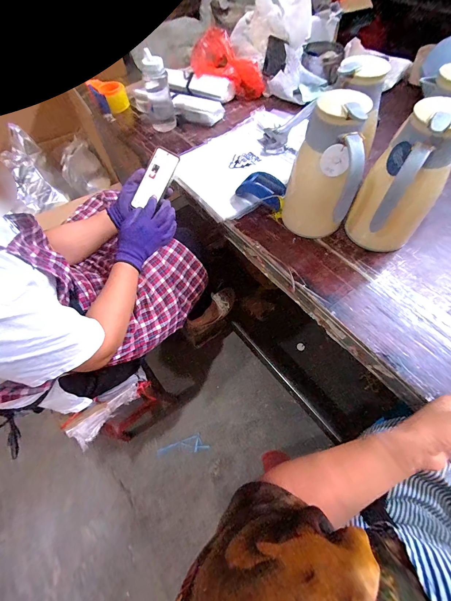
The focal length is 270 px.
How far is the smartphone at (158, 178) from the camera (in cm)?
65.9
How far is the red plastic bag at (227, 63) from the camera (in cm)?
92.5
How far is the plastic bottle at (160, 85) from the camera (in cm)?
81.8
